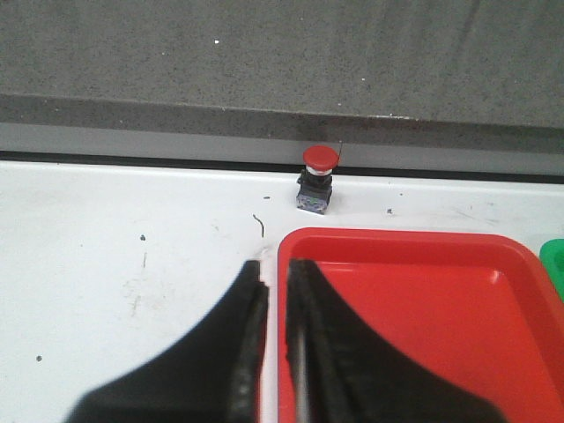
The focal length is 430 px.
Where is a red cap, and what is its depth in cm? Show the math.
Position in the image: (320, 158)
Endpoints: (303, 158), (338, 158)
Span in the image = 338 - 303 = 35 px
Real span ≈ 3.8 cm
Depth = focal length × real span / span in the image = 430 × 3.8 / 35 = 46.7 cm
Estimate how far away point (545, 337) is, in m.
0.392
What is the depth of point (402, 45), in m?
0.619
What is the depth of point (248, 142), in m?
0.524
